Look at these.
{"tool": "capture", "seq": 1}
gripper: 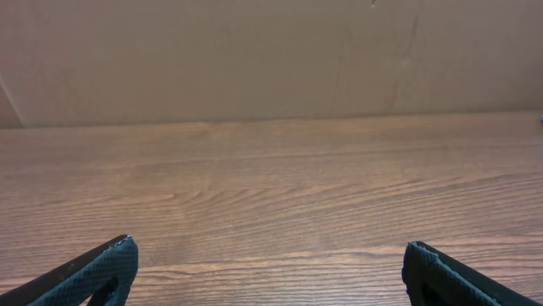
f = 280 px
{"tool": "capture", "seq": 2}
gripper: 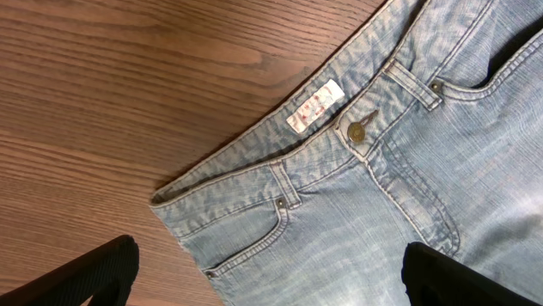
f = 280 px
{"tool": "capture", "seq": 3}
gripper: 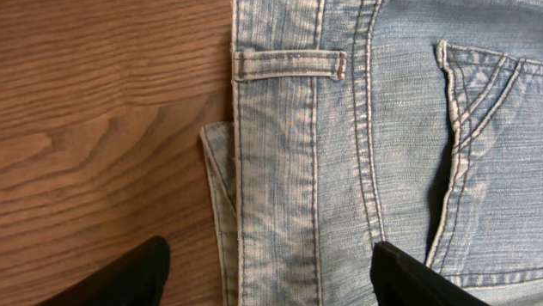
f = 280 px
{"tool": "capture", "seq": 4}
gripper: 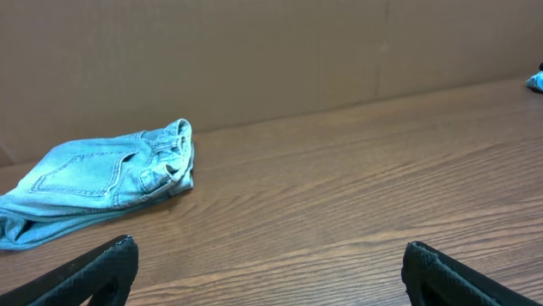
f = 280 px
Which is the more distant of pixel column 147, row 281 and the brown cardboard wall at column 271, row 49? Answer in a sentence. The brown cardboard wall at column 271, row 49 is further away.
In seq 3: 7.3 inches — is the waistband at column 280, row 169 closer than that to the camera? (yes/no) yes
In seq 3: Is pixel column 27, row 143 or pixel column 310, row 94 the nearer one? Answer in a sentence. It looks like pixel column 310, row 94 is nearer.
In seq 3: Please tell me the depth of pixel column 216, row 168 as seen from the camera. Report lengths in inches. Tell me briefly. Maybe 6.8 inches.
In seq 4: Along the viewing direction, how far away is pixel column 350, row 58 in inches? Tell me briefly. 23.3 inches from the camera.
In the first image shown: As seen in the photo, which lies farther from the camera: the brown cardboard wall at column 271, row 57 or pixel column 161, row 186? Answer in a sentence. My answer is the brown cardboard wall at column 271, row 57.
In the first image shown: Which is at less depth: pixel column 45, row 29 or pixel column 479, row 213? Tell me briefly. Should be pixel column 479, row 213.
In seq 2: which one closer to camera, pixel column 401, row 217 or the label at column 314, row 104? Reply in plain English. The label at column 314, row 104, by the look of it.
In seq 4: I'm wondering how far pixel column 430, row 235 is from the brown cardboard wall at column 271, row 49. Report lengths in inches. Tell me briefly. approx 16.5 inches
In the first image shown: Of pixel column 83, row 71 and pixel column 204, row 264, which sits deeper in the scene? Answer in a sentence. I'd go with pixel column 83, row 71.
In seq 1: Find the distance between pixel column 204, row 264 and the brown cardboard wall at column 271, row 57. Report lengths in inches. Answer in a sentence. It's about 16.0 inches.
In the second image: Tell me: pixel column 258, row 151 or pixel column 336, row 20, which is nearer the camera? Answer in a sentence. Pretty sure it's pixel column 336, row 20.
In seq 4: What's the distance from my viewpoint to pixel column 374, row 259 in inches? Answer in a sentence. Pixel column 374, row 259 sits about 11.3 inches away.
